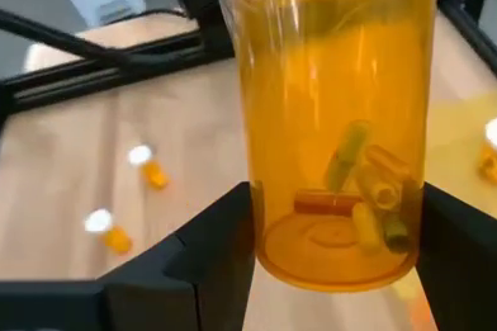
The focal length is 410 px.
Query: how far is the hand from the orange medicine bottle located at (334, 113) at the finger tips
Use cm. No need to be exact.
Result: 4cm
